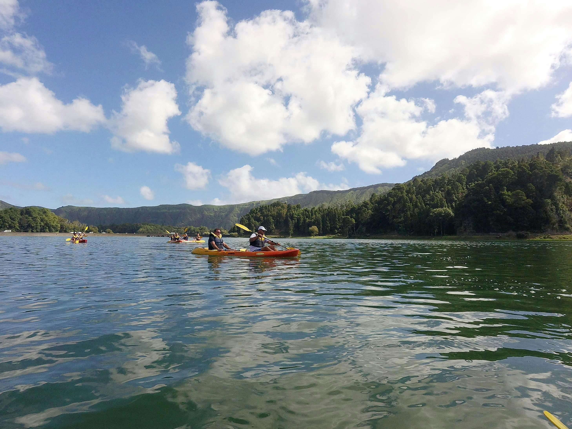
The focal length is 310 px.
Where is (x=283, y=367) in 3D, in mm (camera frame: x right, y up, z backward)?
(-44, -2604, -5324)

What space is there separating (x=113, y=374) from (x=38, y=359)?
186 cm

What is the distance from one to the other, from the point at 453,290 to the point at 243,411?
1136cm

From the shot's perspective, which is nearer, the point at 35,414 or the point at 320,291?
the point at 35,414

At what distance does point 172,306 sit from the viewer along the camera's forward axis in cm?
980

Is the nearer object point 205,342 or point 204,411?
point 204,411

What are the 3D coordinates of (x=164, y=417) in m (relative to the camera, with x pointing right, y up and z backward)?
(-1.53, -2.55, -3.93)

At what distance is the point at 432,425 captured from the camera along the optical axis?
374 centimetres

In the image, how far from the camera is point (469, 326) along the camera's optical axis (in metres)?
7.68

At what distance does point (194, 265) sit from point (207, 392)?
18.8 meters

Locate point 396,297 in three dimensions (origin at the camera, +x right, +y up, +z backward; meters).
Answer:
(4.02, -3.01, -11.30)

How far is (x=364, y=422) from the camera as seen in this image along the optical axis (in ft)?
12.5

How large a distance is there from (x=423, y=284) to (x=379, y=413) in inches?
448

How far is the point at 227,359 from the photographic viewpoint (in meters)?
5.68

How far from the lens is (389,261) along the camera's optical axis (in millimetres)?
26469

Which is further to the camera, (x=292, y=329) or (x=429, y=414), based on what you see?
(x=292, y=329)

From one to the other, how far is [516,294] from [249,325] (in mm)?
10501

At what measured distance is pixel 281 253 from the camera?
26453mm

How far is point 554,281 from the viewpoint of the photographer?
14.8m

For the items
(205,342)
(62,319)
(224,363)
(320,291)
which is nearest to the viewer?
(224,363)

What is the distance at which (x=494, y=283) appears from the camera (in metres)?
14.4

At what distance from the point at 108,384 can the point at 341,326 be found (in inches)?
198

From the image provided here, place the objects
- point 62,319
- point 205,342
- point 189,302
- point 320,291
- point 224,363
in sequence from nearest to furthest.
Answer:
point 224,363
point 205,342
point 62,319
point 189,302
point 320,291
